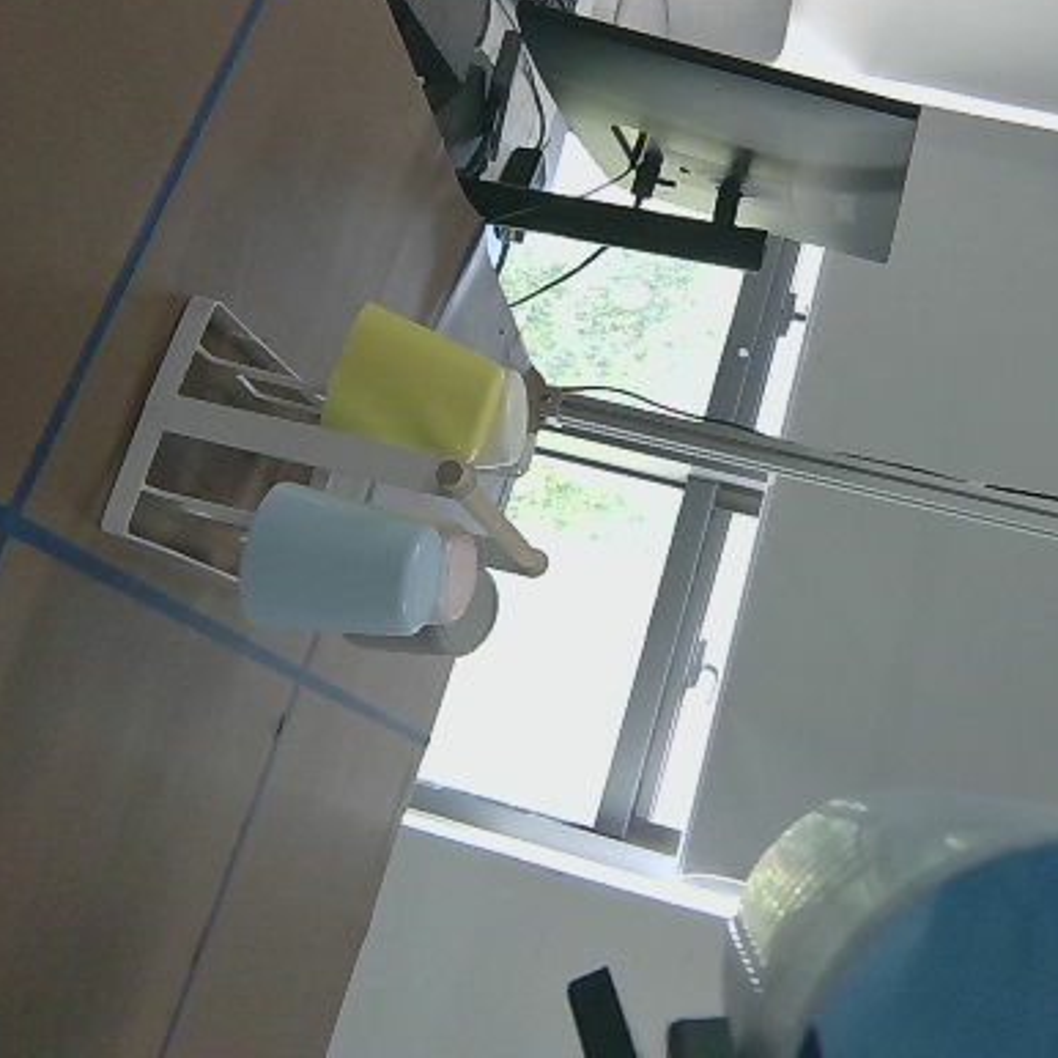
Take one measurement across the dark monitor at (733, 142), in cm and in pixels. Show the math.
Actual span ~ 31.4 cm
Opposite edges: (553, 94), (902, 188)
Span in the image = sqrt((902 - 553)**2 + (188 - 94)**2) = 361 px
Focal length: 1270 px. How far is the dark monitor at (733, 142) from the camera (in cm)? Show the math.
Distance from the camera = focal length * actual span / span in the image = 1270 * 31.4 / 361 = 110.5 cm
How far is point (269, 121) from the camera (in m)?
0.715
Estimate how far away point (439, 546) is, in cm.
66.5
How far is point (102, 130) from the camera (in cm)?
57.4
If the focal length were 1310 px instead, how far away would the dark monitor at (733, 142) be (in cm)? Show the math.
Distance from the camera = focal length * actual span / span in the image = 1310 * 31.4 / 361 = 113.9 cm
